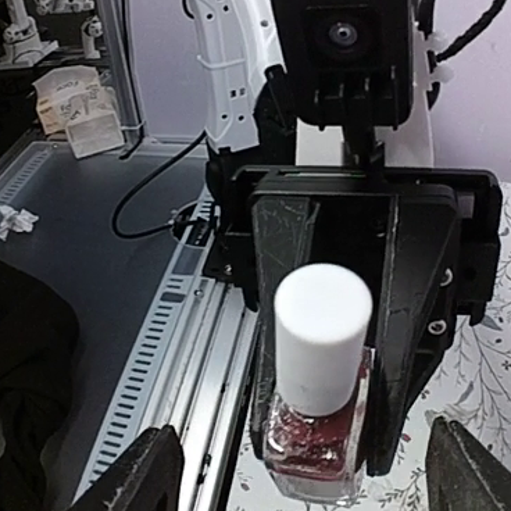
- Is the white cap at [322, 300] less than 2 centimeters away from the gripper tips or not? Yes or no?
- No.
